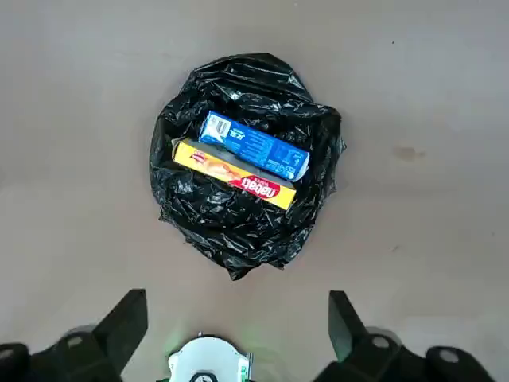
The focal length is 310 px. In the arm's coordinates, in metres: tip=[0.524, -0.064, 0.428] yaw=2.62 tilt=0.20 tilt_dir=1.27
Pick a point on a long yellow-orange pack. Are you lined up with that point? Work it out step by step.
Long yellow-orange pack: pixel (235, 176)
Spot straight below the gripper: (244, 154)
Gap right in the image: about -0.015 m
Gap up in the image: about -0.027 m
Image right, in the arm's axes = (cos(yaw), sin(yaw)) = (cos(2.62), sin(2.62)) = (-0.867, 0.498)
Image up, in the arm's axes = (-sin(yaw), cos(yaw)) = (-0.498, -0.867)
Move = gap right * image right + gap up * image up = -0.015 * (-0.867, 0.498) + (-0.027) * (-0.498, -0.867) = (0.026, 0.016) m
New position = tip + move = (0.524, -0.064) + (0.026, 0.016) = (0.550, -0.048) m
Distance to move = sqrt(0.026^2 + 0.016^2) = 0.031 m
Lined up (within 0.02 m)? 0.031 >= 0.02, so no
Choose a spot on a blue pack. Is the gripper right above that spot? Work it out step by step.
Blue pack: pixel (253, 146)
Spot straight below the gripper: (244, 154)
Gap right in the image: about 0.015 m
Gap up in the image: about 0.013 m
Image right, in the arm's axes = (cos(yaw), sin(yaw)) = (cos(2.62), sin(2.62)) = (-0.867, 0.498)
Image up, in the arm's axes = (-sin(yaw), cos(yaw)) = (-0.498, -0.867)
Move = gap right * image right + gap up * image up = 0.015 * (-0.867, 0.498) + 0.013 * (-0.498, -0.867) = (-0.019, -0.004) m
New position = tip + move = (0.524, -0.064) + (-0.019, -0.004) = (0.505, -0.068) m
Distance to move = sqrt((-0.019)^2 + (-0.004)^2) = 0.019 m
Lined up (within 0.02 m)? 0.019 < 0.02, so yes
